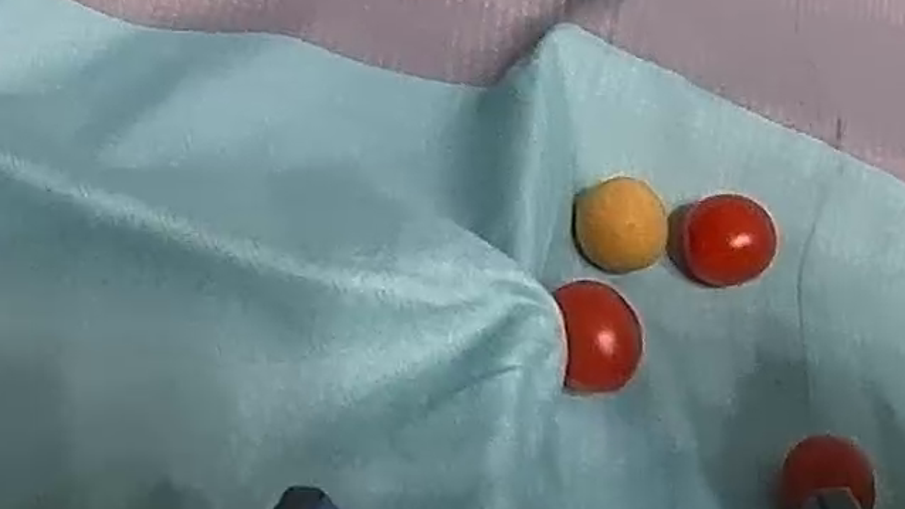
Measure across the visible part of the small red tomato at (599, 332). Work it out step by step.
Physical size ≈ 2.8 cm
Edges: (593, 281), (607, 392)
Size in pixels = √((607 - 593)² + (392 - 281)²) = 112 px
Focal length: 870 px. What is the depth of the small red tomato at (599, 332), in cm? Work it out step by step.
Distance from the camera = focal length · physical size / size in pixels = 870 · 2.8 / 112 = 21.8 cm
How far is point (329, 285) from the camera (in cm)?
17.7
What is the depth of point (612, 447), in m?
0.212
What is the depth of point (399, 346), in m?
0.182
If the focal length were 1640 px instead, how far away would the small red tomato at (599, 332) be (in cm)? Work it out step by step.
Distance from the camera = focal length · physical size / size in pixels = 1640 · 2.8 / 112 = 41.0 cm
